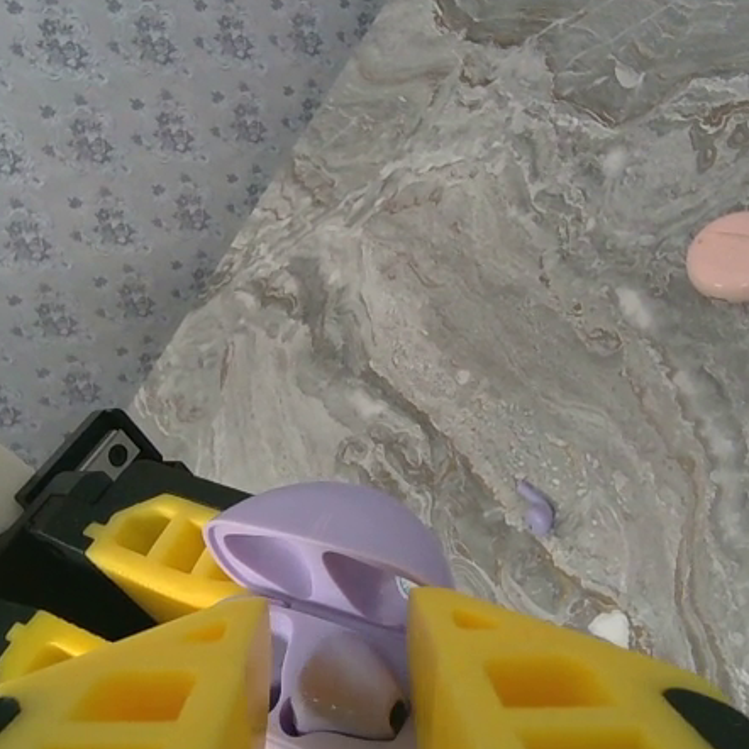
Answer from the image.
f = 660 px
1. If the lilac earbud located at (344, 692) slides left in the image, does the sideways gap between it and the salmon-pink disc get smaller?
no
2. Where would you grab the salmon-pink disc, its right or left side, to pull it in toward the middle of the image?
left
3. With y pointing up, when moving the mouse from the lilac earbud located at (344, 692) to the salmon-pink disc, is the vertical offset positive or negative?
positive
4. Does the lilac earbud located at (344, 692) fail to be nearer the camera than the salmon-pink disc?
no
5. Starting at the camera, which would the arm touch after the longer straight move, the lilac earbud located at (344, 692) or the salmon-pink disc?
the salmon-pink disc
